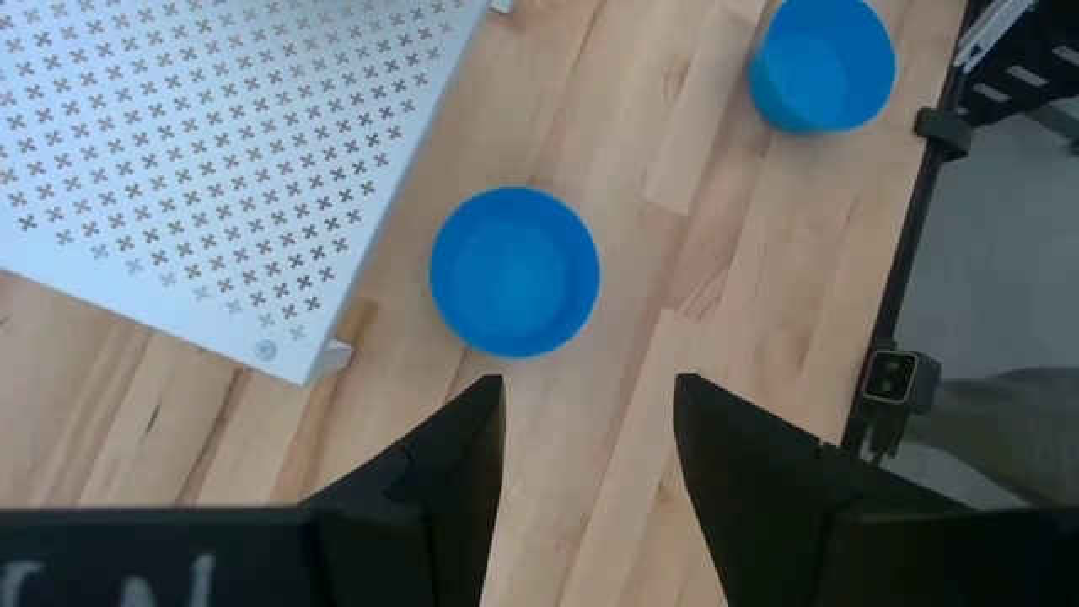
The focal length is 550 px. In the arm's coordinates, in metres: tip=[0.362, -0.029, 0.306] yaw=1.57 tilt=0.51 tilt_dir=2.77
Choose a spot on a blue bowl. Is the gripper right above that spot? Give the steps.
Blue bowl: at (515, 258)
Spot straight below the gripper: (477, 385)
Offset right in the picture ≈ 0.028 m
Offset up in the picture ≈ 0.098 m
Picture right, in the arm's axes = (cos(yaw), sin(yaw)) = (cos(1.57), sin(1.57)) = (0.001, 1.000)
Picture up, in the arm's axes = (-sin(yaw), cos(yaw)) = (-1.000, 0.001)
Move = offset right × picture right + offset up × picture up = 0.028 × (0.001, 1.000) + 0.098 × (-1.000, 0.001) = (-0.098, 0.028) m
Goal = tip + move = (0.362, -0.029) + (-0.098, 0.028) = (0.264, -0.001) m
Distance to move = √((-0.098)² + 0.028²) = 0.102 m
Lined up (within 0.02 m)? 0.102 ≥ 0.02, so no
